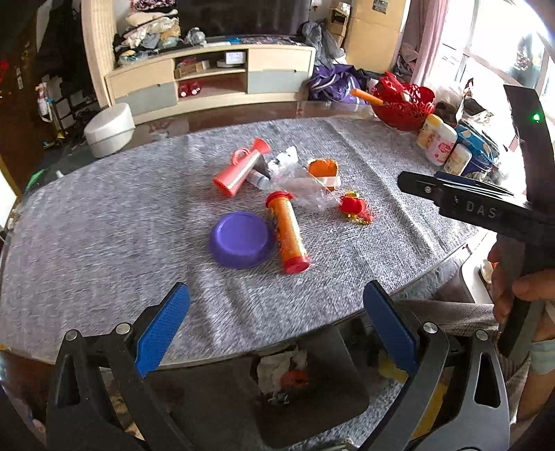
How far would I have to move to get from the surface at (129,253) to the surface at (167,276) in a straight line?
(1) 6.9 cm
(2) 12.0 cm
(1) 6.9 cm
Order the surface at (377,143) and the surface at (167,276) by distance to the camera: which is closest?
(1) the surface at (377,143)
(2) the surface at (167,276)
(2) the surface at (167,276)
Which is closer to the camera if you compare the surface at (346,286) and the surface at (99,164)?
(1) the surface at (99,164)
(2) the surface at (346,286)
(2) the surface at (346,286)
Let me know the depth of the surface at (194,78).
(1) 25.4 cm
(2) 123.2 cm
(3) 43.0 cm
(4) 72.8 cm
(2) 123.2 cm
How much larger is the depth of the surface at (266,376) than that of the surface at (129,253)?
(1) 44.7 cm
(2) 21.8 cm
(2) 21.8 cm
